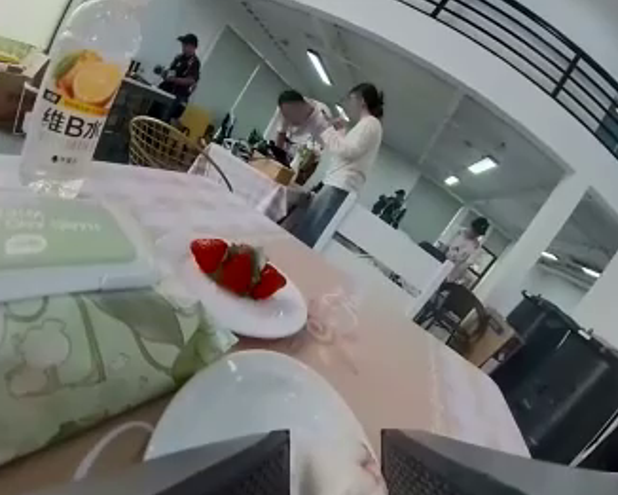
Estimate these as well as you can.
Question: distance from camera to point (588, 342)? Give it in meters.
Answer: 1.244 m

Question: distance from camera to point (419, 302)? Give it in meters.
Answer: 0.759 m

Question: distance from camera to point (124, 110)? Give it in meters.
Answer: 2.393 m

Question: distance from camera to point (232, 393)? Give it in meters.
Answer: 0.140 m

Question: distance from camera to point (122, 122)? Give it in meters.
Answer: 2.443 m

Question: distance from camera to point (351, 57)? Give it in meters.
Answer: 3.717 m

